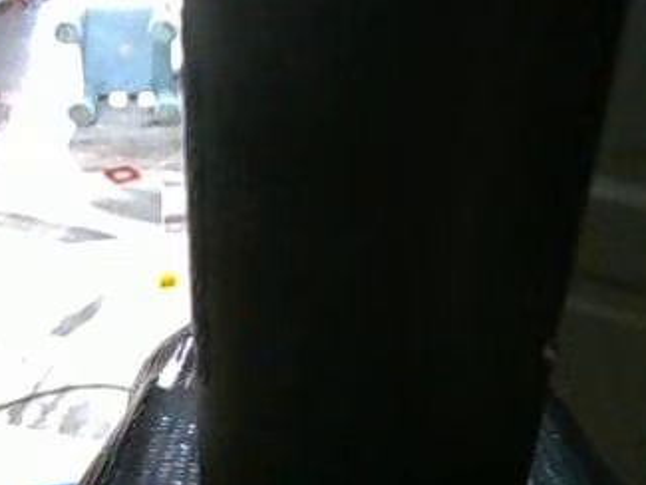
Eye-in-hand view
what is distance of point column 136, row 476 to the camera
Report lengths in centimetres. Tell me briefly.
Answer:
6.3 centimetres.
Is point column 468, row 10 at a shallower depth than point column 46, row 350?
Answer:
yes
Compute the depth of point column 58, row 384 in camera coordinates. Report lengths in centimetres. Tell me briefly.
Answer:
Roughly 128.1 centimetres from the viewpoint.
Does point column 414, row 32 lie farther from the camera than point column 74, row 346?
Answer:
no
Could you work out the distance between point column 58, row 384 and point column 46, row 350, in centimetres? Answer in a sentence.
Answer:
It's about 9.6 centimetres.
what is distance of point column 643, row 207 to the camera
Report lengths in centimetres. Answer in a sentence.
Answer:
That's 66.6 centimetres.
